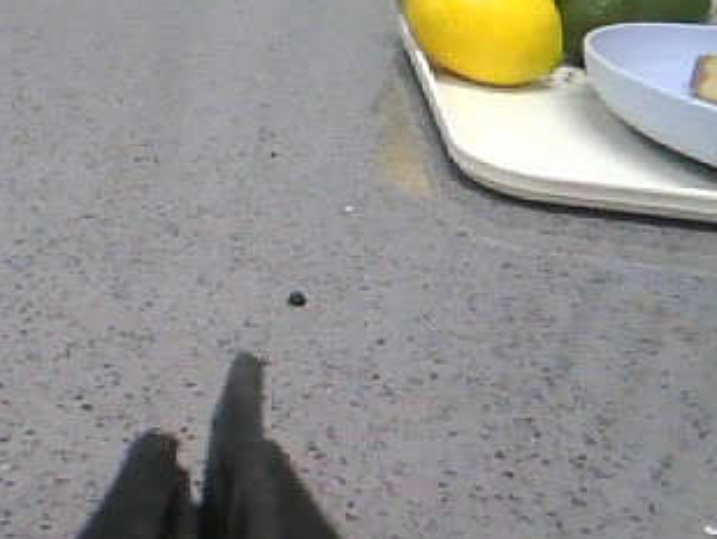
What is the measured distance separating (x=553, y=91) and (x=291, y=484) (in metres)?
0.494

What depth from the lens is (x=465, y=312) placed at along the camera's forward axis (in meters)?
0.345

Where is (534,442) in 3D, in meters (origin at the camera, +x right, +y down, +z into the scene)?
(0.043, 0.042, 0.289)

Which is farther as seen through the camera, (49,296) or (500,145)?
(500,145)

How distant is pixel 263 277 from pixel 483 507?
11.3 centimetres

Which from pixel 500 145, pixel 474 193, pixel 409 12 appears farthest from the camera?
pixel 409 12

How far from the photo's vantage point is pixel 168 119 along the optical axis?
1.508 feet

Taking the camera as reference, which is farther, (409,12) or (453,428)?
(409,12)

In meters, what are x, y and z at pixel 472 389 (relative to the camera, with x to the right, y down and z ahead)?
(0.029, 0.031, 0.306)

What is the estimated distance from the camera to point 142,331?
11.96 inches

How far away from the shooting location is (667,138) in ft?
1.561

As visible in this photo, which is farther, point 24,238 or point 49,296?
point 24,238

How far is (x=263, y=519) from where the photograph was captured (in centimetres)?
9.4

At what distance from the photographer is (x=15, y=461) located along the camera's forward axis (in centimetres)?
24.4

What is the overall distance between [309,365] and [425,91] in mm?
247

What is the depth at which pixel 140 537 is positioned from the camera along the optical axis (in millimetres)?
91

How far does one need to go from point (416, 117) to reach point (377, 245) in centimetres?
14.8

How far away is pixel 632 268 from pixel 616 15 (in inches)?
9.42

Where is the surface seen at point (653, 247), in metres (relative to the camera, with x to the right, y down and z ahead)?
(0.102, -0.008, 0.418)

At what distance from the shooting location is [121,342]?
29.7cm

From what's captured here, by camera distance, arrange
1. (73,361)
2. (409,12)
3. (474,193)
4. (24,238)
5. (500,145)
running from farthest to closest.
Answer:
(409,12)
(500,145)
(474,193)
(24,238)
(73,361)

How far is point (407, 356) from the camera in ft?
1.039

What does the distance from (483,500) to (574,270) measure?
0.462 ft
